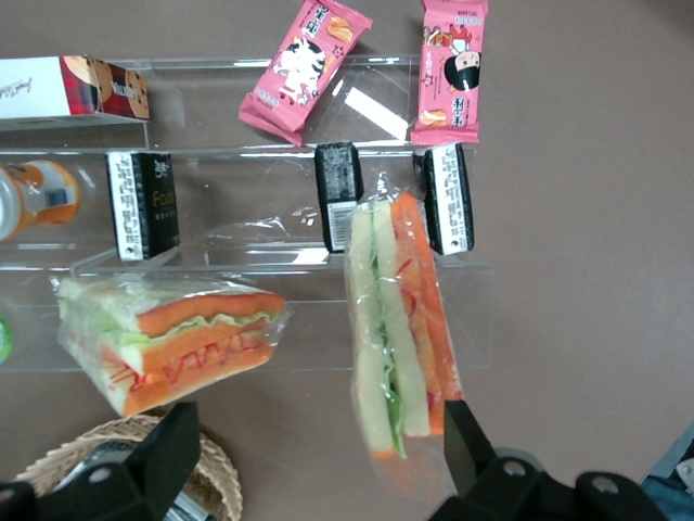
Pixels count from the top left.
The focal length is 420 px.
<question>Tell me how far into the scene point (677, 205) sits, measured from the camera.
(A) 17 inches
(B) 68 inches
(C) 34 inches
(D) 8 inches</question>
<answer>A</answer>
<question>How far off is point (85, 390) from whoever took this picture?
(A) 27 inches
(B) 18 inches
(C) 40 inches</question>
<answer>B</answer>
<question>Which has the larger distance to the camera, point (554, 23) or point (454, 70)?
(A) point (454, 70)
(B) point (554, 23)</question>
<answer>B</answer>
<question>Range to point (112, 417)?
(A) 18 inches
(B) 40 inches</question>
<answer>A</answer>
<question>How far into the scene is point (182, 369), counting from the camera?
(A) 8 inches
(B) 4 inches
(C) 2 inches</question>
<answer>A</answer>
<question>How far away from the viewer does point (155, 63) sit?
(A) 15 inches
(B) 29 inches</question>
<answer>A</answer>
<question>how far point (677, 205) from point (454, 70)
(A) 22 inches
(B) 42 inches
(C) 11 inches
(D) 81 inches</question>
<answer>C</answer>
